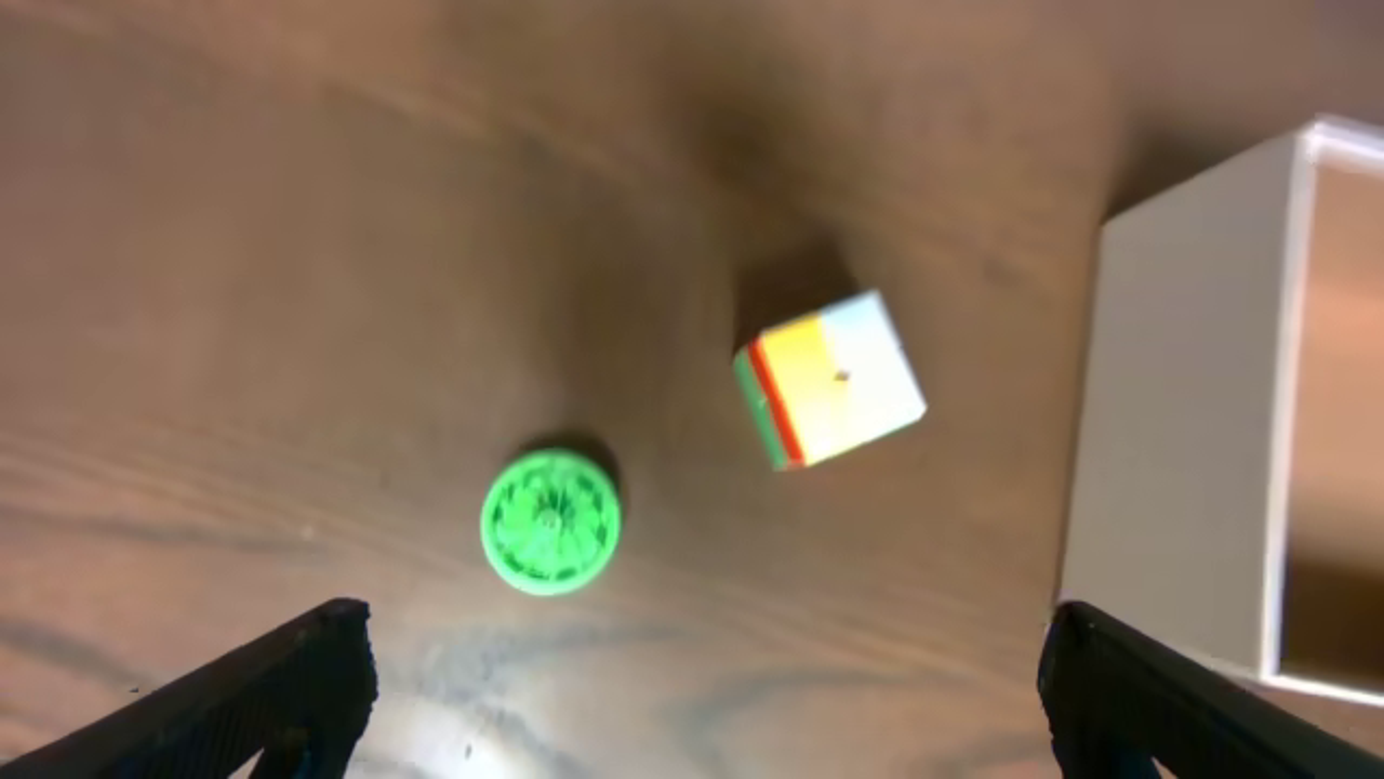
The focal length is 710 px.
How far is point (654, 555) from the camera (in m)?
0.29
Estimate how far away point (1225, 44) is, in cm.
35.8
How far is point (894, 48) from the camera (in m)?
0.33
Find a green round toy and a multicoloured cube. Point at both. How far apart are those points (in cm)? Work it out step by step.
Green round toy: at (550, 516), depth ≈ 25.8 cm
Multicoloured cube: at (824, 375), depth ≈ 25.4 cm
Gap across the image ≈ 11.2 cm
Depth gap = 25.8 - 25.4 = 0.4 cm
Total distance = √(gap across the image² + depth gap²) = √(11.2² + 0.4²) = 11.2 cm
